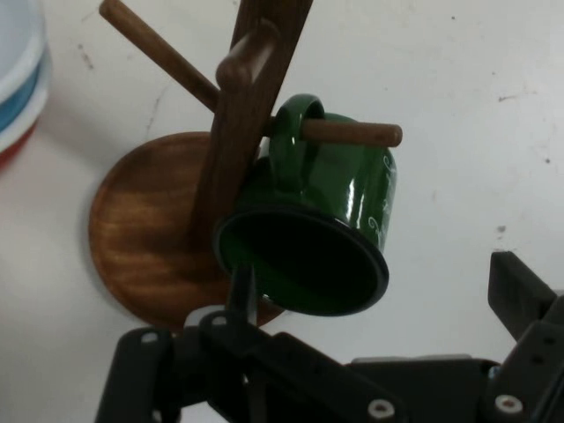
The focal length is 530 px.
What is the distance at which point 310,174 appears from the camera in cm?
24.4

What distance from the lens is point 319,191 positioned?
241 mm

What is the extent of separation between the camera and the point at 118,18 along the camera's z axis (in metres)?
0.211

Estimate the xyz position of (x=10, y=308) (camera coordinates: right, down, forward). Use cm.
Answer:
(-15.2, 5.5, 30.0)

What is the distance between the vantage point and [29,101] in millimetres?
298

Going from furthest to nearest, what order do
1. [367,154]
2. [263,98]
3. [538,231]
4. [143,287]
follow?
[538,231], [143,287], [367,154], [263,98]

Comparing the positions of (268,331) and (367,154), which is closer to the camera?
(367,154)

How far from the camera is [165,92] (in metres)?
0.391

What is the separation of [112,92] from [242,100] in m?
0.188

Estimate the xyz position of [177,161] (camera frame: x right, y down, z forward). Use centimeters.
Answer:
(-7.1, -3.3, 36.1)

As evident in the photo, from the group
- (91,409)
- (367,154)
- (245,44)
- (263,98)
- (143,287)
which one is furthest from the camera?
(143,287)

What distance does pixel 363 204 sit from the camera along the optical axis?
0.246 m

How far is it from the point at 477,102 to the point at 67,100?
0.343 meters

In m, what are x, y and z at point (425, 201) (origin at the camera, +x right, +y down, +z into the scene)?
(0.112, -0.007, 0.419)

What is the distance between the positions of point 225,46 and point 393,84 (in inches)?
5.82

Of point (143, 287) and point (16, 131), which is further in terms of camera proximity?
point (143, 287)

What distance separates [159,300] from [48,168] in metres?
0.113

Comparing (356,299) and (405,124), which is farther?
(405,124)

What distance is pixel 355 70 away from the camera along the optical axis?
18.01 inches

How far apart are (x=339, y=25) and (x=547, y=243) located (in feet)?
0.836

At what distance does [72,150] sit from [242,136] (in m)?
0.159

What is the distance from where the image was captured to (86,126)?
362mm

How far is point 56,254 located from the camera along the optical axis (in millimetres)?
320
